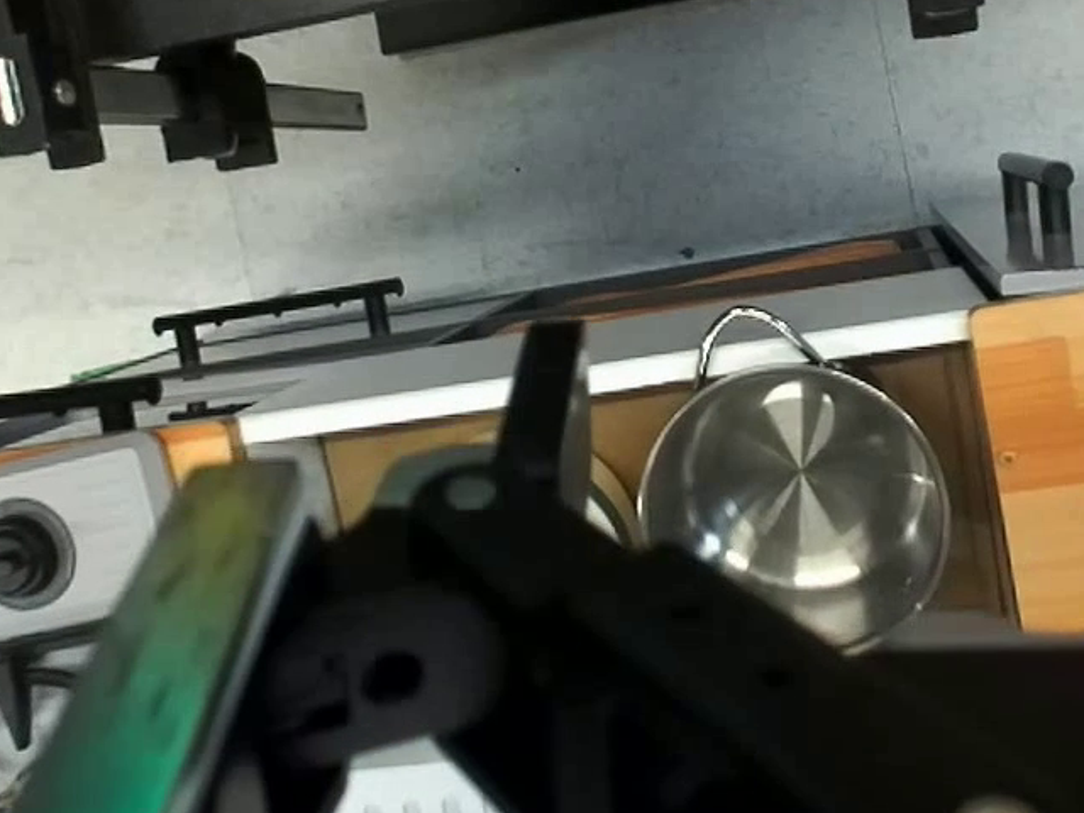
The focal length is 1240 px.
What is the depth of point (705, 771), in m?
0.081
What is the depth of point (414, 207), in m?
1.148
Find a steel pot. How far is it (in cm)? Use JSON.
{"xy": [813, 463], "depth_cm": 53.7}
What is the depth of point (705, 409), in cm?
53.3
